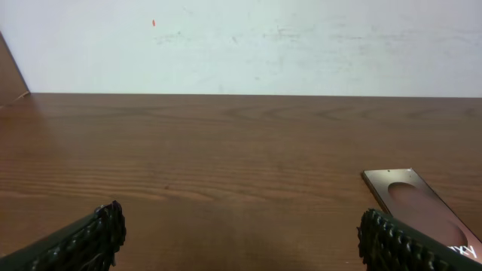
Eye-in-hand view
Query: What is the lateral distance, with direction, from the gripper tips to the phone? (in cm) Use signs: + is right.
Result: 21.4
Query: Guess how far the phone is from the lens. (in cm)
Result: 31.4
